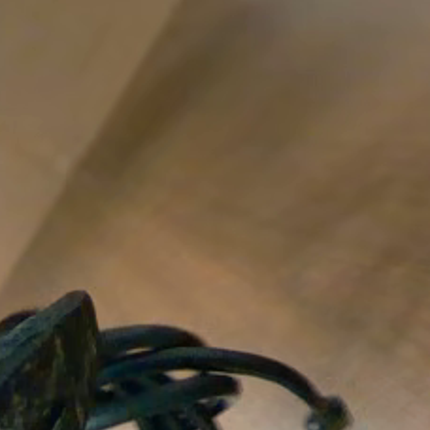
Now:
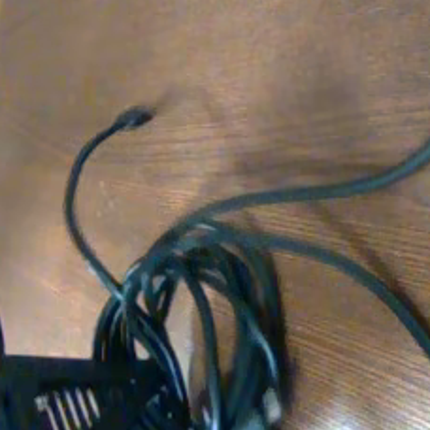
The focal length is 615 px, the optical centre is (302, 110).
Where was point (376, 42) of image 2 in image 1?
[387, 215]
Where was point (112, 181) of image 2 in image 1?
[171, 239]
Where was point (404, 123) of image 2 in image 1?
[383, 282]
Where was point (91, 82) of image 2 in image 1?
[186, 154]
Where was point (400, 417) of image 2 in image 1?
out of view
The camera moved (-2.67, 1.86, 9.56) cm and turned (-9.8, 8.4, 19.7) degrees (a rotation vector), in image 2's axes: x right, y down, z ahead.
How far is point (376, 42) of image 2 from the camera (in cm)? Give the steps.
Same point in image 1: (387, 215)
Lens distortion: small
With the camera's turn undone = (387, 215) rotated by (9.8, -8.4, -19.7) degrees = (309, 91)
Parallax in x = 309 - 376 = -67 px
Pixels from centre = 309 - 302 = 7 px
Depth = (focal length * move right - pixels from centre * move ahead) / parallax = (615 * (-2.67) - 7 * 9.56) / (-67) = (-1642.05 - 66.92) / (-67) = -1708.97 / (-67) = 25.5 cm
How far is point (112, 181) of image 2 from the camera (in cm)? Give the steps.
Same point in image 1: (171, 239)
Lens distortion: small
With the camera's turn undone = (171, 239) rotated by (9.8, -8.4, -19.7) degrees = (114, 189)
Parallax in y = 189 - 181 = 8 px, too small to triangulate
Depth ~ 44.7 cm
